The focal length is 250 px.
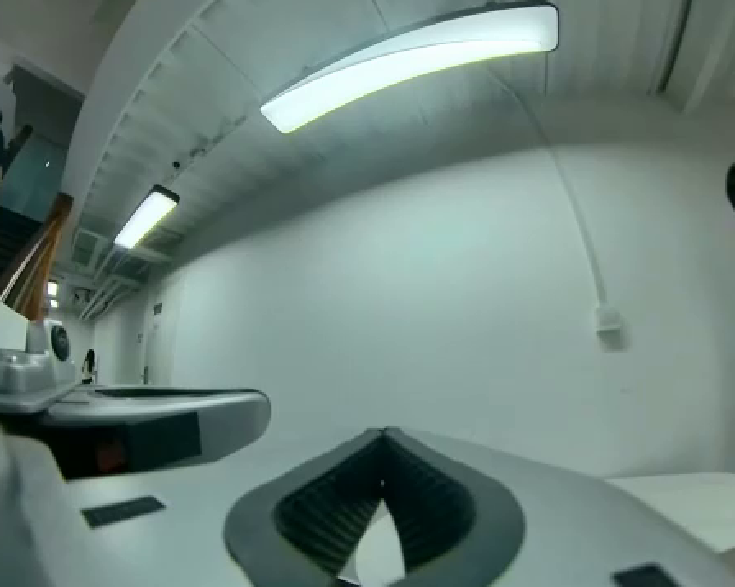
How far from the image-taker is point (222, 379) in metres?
1.558

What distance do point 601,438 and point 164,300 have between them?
3.655m

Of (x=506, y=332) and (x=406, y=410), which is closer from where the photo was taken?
(x=506, y=332)

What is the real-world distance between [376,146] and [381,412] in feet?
4.991

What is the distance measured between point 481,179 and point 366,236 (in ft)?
2.117

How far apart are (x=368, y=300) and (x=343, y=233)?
1.437 ft

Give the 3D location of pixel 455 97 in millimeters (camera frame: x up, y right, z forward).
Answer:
(1144, 489, 1171)

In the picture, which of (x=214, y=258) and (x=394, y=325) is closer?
(x=394, y=325)

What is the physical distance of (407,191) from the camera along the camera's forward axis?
1246 mm

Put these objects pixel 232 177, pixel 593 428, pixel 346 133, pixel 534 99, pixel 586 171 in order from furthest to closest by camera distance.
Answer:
pixel 232 177, pixel 346 133, pixel 534 99, pixel 586 171, pixel 593 428

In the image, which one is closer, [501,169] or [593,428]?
[593,428]

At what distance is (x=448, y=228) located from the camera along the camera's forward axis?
108.3cm

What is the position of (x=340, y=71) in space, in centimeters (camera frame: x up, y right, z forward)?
(83.7, -11.4, 75.6)

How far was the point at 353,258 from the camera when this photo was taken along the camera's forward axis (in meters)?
1.286

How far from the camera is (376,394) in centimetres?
103.4

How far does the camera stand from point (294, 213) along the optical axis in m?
1.626

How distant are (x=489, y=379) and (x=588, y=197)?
902 millimetres

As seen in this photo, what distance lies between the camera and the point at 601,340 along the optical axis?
67.8cm

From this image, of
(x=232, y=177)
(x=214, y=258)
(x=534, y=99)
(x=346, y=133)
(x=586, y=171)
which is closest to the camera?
(x=586, y=171)

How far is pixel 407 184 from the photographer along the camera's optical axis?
125.8 cm

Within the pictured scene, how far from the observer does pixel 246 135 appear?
1.417m

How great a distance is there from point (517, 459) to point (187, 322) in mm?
2557

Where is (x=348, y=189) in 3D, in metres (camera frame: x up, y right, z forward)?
(0.634, -0.119, 1.450)
